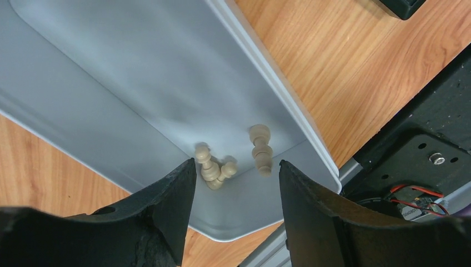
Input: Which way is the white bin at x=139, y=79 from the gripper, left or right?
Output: Left
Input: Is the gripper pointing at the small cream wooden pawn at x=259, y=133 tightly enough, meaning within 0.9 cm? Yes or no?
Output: No
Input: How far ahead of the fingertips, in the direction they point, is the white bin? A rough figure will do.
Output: 5 cm
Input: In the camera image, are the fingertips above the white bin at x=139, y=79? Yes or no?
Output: No
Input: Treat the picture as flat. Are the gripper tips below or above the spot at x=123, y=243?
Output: Above
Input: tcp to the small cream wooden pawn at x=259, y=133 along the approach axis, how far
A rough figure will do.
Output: 3 cm
